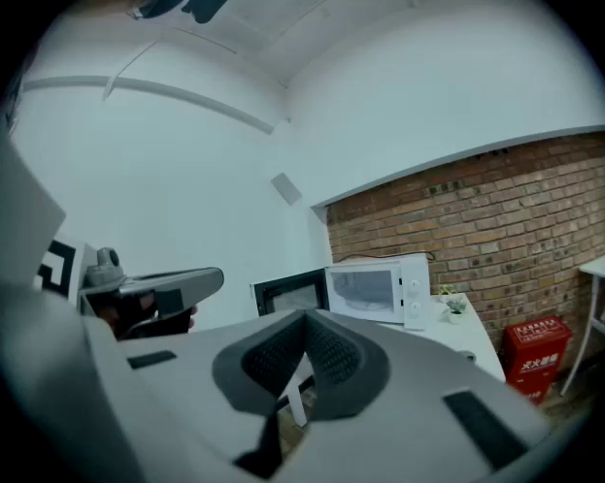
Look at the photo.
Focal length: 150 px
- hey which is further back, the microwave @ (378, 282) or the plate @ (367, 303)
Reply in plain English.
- Comparing the plate @ (367, 303) and the microwave @ (378, 282), the more distant object is the microwave.
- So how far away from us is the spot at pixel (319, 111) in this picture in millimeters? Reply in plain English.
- The z-distance from the camera to the spot at pixel (319, 111) is 893mm.
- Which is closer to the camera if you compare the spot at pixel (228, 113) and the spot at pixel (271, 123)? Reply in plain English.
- Of the spot at pixel (271, 123) and the spot at pixel (228, 113), the one nearer the lens is the spot at pixel (228, 113).
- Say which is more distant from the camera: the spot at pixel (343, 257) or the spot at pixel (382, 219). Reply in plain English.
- Between the spot at pixel (343, 257) and the spot at pixel (382, 219), the one lying at greater depth is the spot at pixel (343, 257).
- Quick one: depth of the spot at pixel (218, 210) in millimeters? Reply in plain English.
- The range from the camera to the spot at pixel (218, 210) is 744mm.
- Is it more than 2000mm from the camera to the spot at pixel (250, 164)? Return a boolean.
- False
